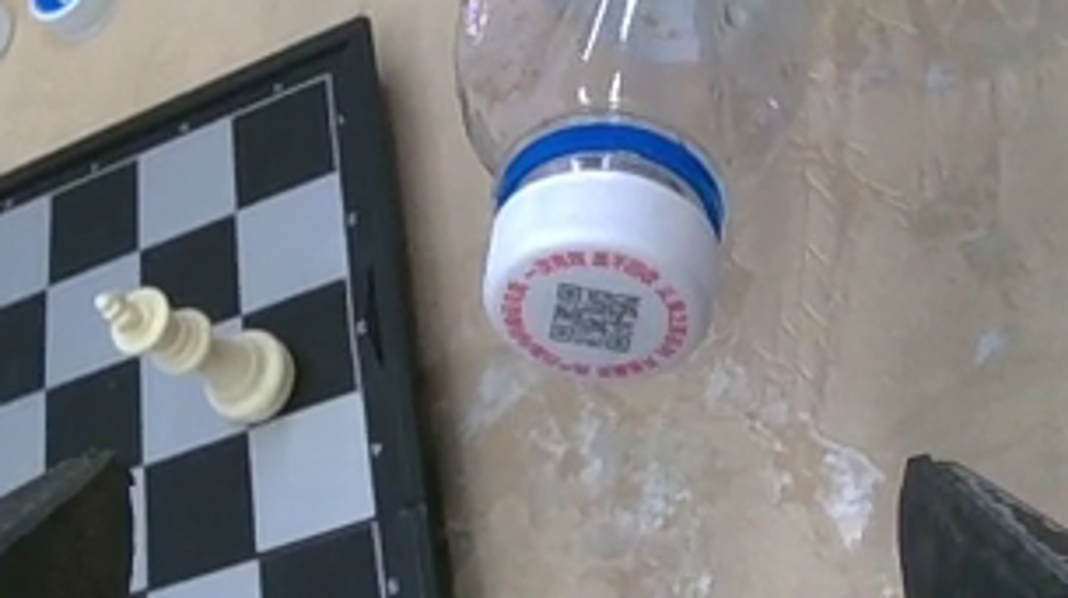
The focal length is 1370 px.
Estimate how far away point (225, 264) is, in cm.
40.1
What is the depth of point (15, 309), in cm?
42.9
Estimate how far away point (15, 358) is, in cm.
42.0
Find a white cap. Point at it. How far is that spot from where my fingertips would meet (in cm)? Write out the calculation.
Where the fingertips would meet: at (510, 499), depth ≈ 14.8 cm
White cap: at (600, 253), depth ≈ 16.6 cm
Forward = object depth − fingertip depth = 16.6 − 14.8 = 1.8 cm
Right of the fingertips ≈ 1.0 cm
Down from the fingertips ≈ -2.7 cm
Distance = √(forward² + right² + down²) = √(1.8² + 1.0² + (-2.7)²) = 3.4 cm
